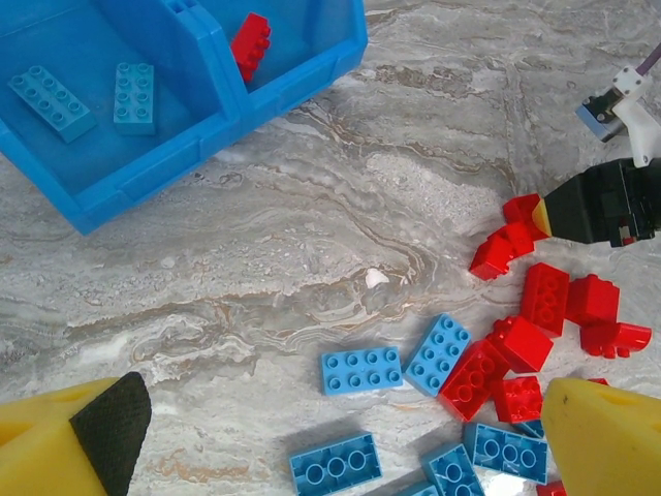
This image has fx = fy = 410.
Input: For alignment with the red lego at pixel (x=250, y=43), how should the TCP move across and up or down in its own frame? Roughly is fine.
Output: It's 9 centimeters to the left and 8 centimeters up.
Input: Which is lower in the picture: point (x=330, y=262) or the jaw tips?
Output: The jaw tips are lower in the picture.
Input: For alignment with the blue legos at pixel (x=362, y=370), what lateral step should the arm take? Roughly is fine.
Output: Best guess: 2 centimeters to the right.
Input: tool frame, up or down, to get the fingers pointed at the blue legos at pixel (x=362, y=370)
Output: Move the gripper down.
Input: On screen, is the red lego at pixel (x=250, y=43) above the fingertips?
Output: Yes.
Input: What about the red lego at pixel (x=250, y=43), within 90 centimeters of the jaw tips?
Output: yes
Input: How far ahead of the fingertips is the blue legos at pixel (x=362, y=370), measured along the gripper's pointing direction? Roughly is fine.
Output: I'd say 18 centimeters.
